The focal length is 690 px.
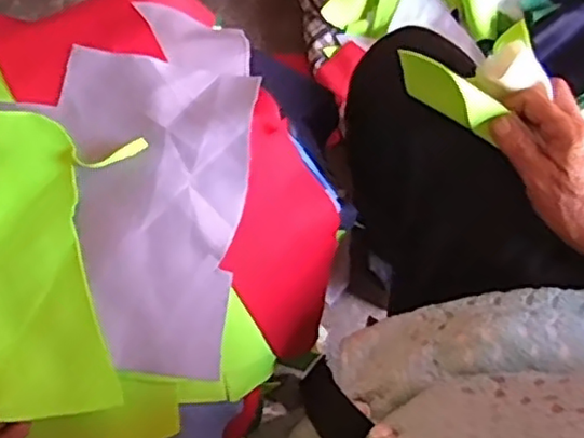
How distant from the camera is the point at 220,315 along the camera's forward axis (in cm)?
45.0

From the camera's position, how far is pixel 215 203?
0.45m

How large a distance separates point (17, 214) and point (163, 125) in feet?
0.36

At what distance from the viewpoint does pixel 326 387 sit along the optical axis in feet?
1.56

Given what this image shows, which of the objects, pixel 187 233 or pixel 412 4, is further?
pixel 412 4

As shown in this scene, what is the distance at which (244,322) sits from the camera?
0.47 m

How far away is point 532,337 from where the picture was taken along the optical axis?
444mm

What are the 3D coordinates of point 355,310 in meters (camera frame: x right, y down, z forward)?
(0.084, 0.123, 0.928)

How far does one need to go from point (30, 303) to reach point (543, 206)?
1.149 ft

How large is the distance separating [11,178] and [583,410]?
1.175 feet

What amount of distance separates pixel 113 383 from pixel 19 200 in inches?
5.24

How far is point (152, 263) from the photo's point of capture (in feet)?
1.44

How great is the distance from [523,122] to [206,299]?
0.26m

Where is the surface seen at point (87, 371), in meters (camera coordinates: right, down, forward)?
(-0.130, 0.097, 0.433)

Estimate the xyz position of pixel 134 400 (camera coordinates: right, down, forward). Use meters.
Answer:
(-0.101, 0.116, 0.436)

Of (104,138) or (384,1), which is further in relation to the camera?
(384,1)

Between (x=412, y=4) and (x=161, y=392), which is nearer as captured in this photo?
(x=161, y=392)

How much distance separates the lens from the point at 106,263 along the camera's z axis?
1.412ft

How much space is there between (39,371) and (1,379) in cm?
2.3

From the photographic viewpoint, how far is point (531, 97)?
494 millimetres

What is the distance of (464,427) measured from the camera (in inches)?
13.77
